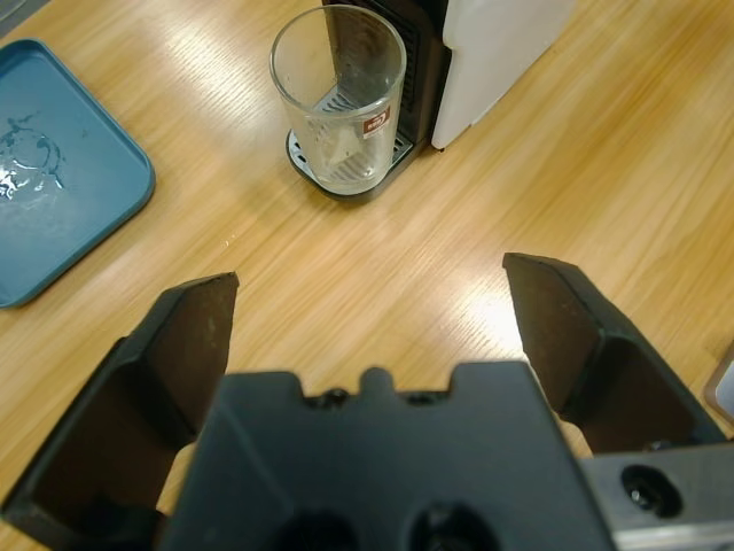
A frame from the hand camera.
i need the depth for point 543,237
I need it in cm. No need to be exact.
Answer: About 28 cm from the camera.
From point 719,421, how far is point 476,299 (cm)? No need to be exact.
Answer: About 20 cm, straight-line.
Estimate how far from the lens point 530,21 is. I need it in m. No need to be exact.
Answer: Estimated at 0.23 m.
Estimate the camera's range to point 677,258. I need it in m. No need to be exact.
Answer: Approximately 0.27 m.
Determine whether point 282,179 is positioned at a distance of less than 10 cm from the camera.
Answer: No.
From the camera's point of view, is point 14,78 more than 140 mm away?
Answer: Yes.
